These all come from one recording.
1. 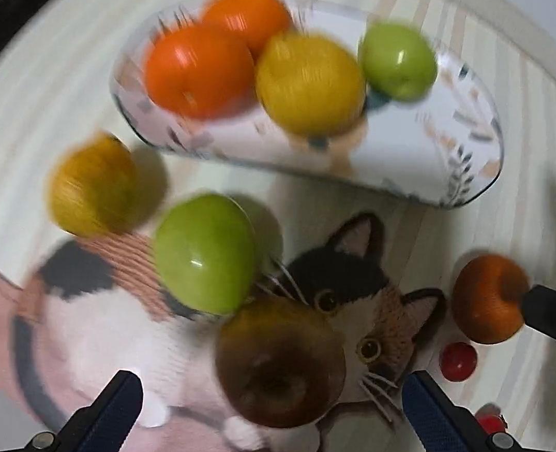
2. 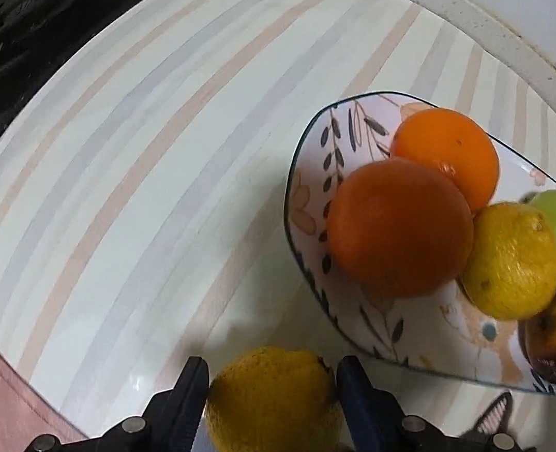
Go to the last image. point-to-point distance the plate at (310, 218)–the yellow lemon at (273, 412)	4 in
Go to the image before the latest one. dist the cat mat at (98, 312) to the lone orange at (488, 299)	9 in
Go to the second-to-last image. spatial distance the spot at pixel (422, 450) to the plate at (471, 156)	8 in
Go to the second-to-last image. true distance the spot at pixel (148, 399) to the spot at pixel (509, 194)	12 in
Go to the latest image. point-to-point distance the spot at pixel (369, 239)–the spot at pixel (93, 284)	6 in
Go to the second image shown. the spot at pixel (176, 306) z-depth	6 in
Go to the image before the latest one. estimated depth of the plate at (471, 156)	8 in
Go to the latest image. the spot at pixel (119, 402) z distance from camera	5 in
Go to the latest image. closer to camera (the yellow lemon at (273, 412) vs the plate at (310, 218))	The yellow lemon
